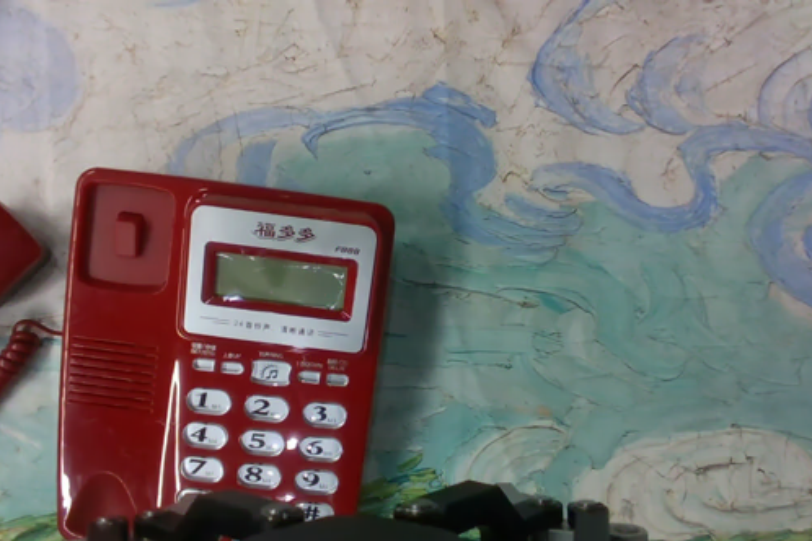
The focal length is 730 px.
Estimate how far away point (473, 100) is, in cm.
41.7
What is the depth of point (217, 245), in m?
0.35
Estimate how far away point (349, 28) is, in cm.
41.6
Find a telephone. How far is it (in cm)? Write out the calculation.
Pixel: (224, 312)
Opposite edges: (63, 350), (373, 383)
Apparent span = sqrt((373 - 63)^2 + (383 - 350)^2) = 312 px
Physical span ≈ 15.8 cm
Depth = focal length * physical span / apparent span = 730 * 15.8 / 312 = 37.0 cm
